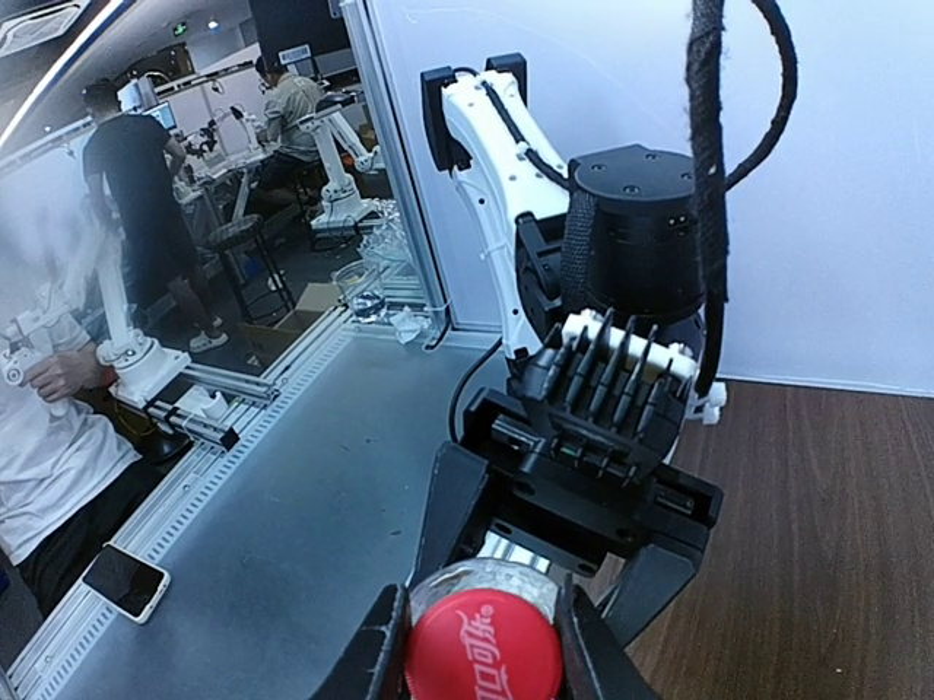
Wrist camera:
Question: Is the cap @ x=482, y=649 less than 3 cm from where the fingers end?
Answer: yes

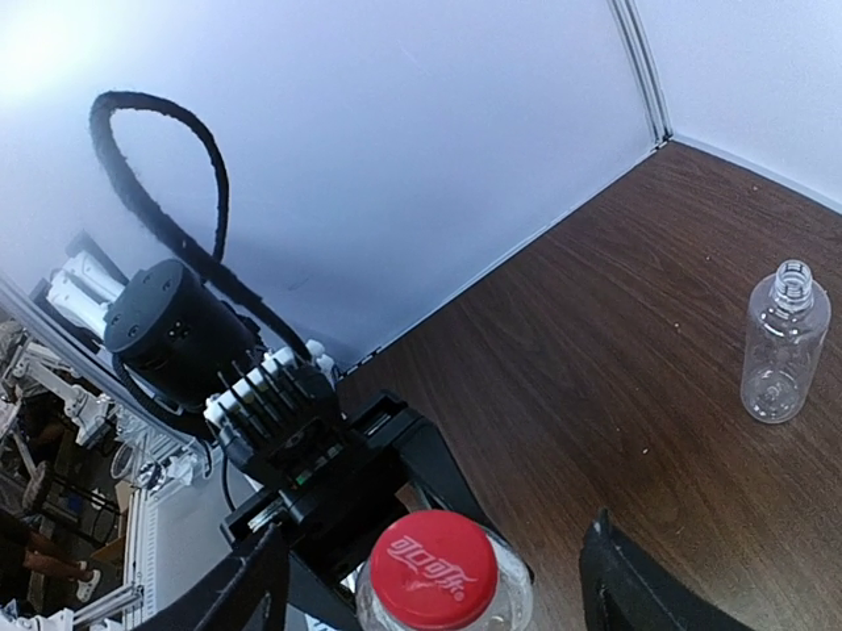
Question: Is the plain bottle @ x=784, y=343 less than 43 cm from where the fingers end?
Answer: yes

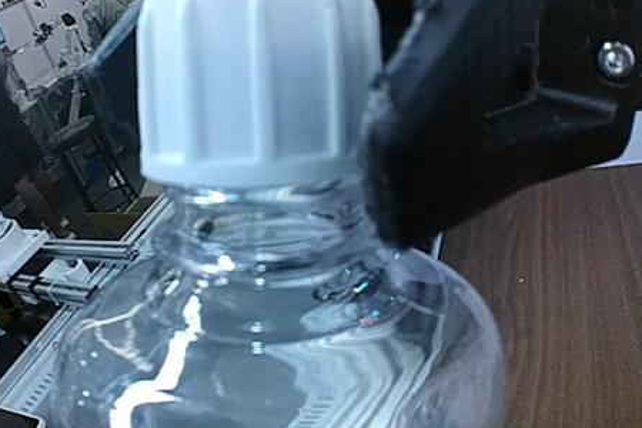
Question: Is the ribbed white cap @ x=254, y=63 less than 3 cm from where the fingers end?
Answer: no

